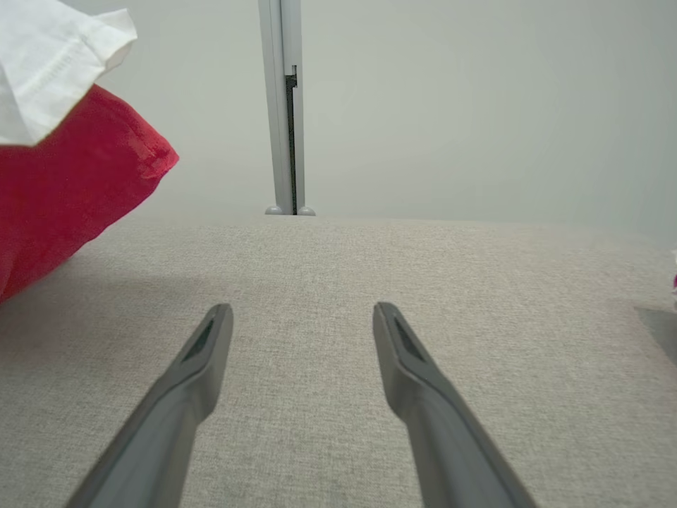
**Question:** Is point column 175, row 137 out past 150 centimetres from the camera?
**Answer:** no

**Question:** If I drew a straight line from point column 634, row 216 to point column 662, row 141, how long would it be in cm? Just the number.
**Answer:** 14.9

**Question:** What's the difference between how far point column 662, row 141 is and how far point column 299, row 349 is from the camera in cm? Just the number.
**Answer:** 47.5

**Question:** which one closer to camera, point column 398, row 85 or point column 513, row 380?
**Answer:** point column 513, row 380

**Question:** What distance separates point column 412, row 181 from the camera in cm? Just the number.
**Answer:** 74.3

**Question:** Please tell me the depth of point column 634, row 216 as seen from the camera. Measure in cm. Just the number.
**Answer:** 76.3

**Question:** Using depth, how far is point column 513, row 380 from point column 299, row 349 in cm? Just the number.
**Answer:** 12.6

